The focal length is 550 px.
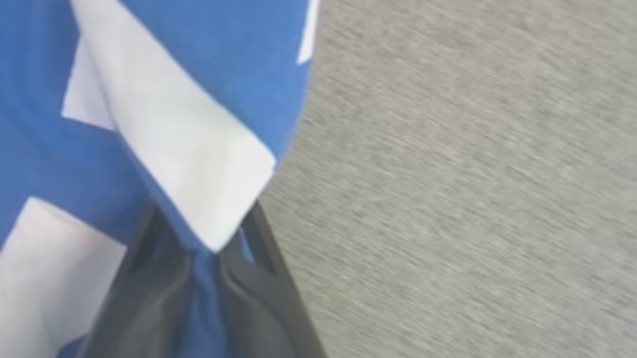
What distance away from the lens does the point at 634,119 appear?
0.548 ft

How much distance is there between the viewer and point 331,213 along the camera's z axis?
0.149 metres

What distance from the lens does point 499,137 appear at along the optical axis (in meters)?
0.158

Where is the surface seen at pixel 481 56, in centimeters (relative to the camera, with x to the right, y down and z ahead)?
(4.1, -3.2, 15.5)

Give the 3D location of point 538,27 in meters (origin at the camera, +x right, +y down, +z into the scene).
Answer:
(0.056, -0.040, 0.159)

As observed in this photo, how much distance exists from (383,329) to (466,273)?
26 millimetres

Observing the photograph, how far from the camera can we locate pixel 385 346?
6.15 inches

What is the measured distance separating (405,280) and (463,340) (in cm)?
2.2

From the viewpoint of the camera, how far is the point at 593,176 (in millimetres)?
165

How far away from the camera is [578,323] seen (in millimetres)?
167

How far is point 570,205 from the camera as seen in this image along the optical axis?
0.538 ft

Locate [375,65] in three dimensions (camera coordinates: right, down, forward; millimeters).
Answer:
(15, -29, 149)

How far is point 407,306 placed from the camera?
156 mm

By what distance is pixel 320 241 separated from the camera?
0.490 feet

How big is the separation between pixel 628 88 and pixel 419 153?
0.192 ft
